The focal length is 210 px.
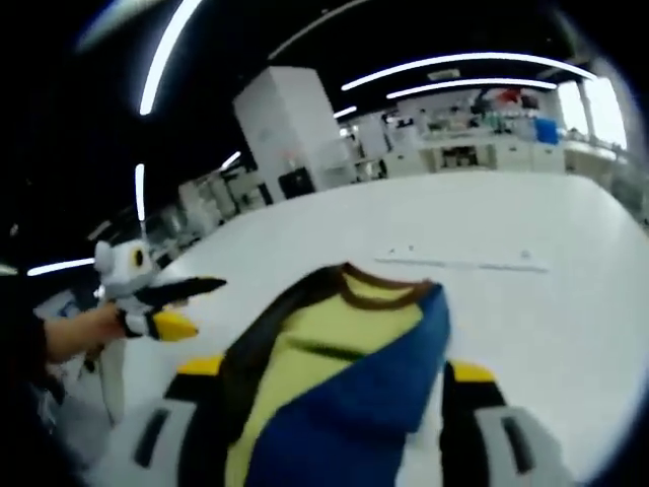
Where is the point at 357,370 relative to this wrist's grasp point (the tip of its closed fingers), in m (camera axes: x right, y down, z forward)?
(0.010, 0.031, 0.029)

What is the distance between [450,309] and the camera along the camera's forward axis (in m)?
0.221

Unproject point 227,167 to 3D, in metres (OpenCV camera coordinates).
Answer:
(-3.025, -2.799, 5.229)

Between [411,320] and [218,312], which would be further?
[218,312]

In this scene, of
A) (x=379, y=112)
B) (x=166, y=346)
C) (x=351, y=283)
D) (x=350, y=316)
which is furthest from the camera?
(x=379, y=112)

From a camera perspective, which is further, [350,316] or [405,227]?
[405,227]

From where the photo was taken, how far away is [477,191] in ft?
1.552

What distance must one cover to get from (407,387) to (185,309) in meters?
0.594

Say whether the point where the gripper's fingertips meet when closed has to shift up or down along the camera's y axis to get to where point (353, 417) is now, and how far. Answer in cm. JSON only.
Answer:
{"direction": "down", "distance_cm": 6.2}

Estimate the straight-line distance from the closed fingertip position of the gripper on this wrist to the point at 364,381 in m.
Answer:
0.047

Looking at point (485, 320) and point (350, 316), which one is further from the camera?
point (350, 316)

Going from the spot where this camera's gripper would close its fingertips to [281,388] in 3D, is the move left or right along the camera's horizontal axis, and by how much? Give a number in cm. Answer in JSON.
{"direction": "left", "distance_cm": 6.8}

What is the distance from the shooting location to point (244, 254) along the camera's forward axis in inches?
27.44

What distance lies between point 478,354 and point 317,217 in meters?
0.652

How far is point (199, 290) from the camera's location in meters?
0.256

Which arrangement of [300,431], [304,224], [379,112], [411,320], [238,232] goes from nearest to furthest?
[300,431], [411,320], [304,224], [238,232], [379,112]

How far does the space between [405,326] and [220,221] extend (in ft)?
20.777

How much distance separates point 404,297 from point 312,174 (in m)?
2.619

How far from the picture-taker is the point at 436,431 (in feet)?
0.387

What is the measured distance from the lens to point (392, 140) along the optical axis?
6.313 feet

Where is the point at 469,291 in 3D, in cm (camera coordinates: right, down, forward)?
(17.5, 3.5, 23.0)

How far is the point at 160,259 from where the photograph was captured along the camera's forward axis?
3865 millimetres

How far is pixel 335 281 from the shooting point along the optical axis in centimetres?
32.3

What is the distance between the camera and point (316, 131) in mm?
2540

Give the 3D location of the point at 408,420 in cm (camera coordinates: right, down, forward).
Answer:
(5.6, 11.5, 11.8)

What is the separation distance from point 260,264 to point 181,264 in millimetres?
929

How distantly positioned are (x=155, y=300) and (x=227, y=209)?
6.335m
